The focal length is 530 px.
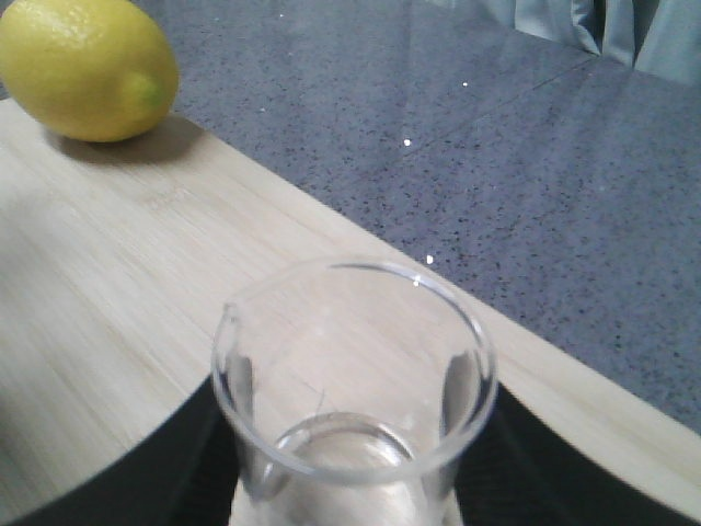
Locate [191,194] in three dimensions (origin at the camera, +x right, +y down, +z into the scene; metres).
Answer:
(-0.069, -0.024, 0.228)

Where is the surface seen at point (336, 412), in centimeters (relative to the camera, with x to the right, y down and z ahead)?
(-0.4, 3.9, 13.0)

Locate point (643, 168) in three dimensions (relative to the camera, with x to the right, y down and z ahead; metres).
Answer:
(0.162, -0.047, 0.304)

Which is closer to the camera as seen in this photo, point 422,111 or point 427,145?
point 427,145

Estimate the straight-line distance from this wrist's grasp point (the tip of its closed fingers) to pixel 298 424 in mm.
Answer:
21

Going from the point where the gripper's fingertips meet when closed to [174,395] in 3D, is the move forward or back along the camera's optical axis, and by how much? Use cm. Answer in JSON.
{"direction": "forward", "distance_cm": 3.6}

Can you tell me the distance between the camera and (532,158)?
0.306 m

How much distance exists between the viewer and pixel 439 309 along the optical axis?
106mm

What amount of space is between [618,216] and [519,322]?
10.0cm

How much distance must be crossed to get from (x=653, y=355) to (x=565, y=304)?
0.115 feet

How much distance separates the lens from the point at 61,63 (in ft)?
0.694

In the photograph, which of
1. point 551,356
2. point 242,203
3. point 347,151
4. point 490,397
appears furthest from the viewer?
point 347,151

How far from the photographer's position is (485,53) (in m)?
0.430

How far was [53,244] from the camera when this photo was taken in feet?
0.653

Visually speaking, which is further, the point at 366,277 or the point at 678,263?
the point at 678,263

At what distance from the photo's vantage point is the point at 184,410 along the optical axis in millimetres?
91

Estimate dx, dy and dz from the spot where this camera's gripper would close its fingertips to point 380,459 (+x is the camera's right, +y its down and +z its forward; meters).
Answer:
(0.006, 0.020, 0.018)

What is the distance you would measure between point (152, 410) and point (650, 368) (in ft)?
0.548

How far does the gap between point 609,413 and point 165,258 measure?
0.508 ft

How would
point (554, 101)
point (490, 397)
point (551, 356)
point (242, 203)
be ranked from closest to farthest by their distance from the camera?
point (490, 397)
point (551, 356)
point (242, 203)
point (554, 101)

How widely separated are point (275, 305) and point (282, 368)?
1.7 cm

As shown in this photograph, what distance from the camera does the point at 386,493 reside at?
8.3 cm

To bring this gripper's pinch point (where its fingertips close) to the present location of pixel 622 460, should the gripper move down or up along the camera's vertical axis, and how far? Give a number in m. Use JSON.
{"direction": "down", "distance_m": 0.024}

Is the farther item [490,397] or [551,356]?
[551,356]

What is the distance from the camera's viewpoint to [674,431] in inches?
6.01

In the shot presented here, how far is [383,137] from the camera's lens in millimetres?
314

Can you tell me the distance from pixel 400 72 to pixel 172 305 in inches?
10.72
